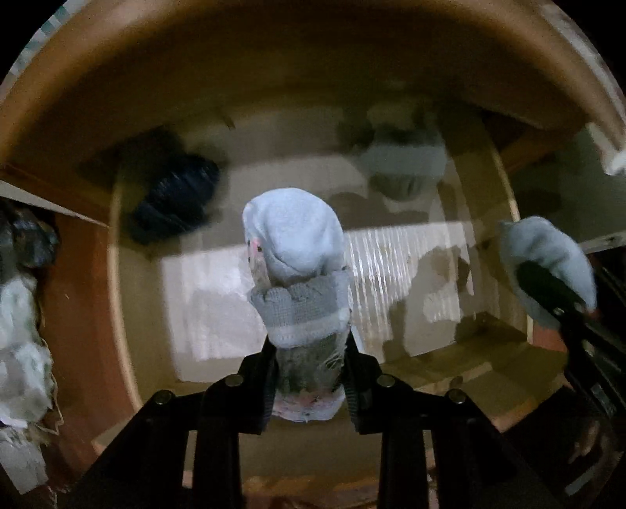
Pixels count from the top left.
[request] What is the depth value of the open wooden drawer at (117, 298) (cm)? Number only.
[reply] 16.3
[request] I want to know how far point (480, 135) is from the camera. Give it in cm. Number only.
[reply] 15.7
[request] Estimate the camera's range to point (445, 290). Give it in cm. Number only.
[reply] 21.4
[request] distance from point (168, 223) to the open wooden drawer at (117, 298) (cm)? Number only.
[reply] 8.5
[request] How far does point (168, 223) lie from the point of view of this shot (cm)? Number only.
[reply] 19.8
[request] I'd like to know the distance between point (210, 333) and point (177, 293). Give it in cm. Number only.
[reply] 5.3
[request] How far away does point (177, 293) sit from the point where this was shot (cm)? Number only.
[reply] 21.5
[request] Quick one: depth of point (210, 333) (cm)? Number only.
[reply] 21.1
